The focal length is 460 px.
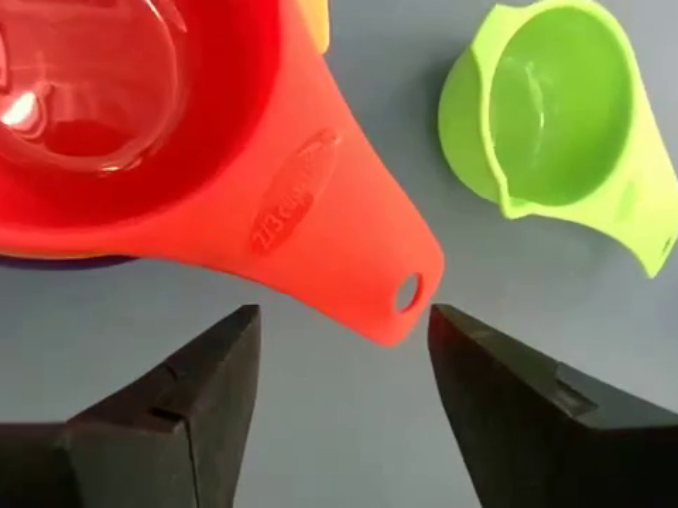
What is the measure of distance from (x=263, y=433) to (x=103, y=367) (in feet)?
0.193

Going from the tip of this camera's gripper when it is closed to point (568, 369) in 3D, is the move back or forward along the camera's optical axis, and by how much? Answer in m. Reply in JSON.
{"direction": "back", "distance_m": 0.034}

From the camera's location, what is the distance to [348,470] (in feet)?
0.579

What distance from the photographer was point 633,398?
6.7 cm

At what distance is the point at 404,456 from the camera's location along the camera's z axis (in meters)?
0.186

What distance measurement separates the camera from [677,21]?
0.206m

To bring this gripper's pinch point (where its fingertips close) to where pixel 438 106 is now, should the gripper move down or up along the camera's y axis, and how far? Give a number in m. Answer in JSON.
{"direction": "up", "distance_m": 0.072}

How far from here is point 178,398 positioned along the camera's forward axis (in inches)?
2.46

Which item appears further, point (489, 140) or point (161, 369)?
point (489, 140)

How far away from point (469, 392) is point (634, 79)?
13.1cm

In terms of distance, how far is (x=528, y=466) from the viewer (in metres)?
0.070

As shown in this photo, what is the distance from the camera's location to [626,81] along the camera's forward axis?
0.515ft

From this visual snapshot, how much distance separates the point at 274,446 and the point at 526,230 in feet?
0.425

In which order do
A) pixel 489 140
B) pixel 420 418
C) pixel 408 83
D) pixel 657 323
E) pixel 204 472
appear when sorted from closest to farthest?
pixel 204 472 < pixel 489 140 < pixel 408 83 < pixel 420 418 < pixel 657 323

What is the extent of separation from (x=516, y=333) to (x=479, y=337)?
12.2 centimetres

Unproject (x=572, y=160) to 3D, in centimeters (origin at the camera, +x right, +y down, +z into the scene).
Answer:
(8.5, -3.4, 17.2)

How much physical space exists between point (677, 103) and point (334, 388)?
198mm

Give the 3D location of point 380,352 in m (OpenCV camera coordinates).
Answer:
(0.015, 0.037, 0.174)

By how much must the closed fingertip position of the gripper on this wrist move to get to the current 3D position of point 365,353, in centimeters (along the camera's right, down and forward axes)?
(0.5, 1.8, 6.2)

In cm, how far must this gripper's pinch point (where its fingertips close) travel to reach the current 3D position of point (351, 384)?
6.8

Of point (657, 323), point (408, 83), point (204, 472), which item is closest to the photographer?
point (204, 472)

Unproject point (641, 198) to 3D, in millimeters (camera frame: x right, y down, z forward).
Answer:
(110, -20, 172)

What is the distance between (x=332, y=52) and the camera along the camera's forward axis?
150 mm

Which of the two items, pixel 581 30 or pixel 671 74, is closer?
pixel 581 30

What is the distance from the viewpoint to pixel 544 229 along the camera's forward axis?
0.195 metres

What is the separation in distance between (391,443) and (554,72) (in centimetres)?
15.2

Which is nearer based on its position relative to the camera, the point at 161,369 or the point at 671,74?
the point at 161,369
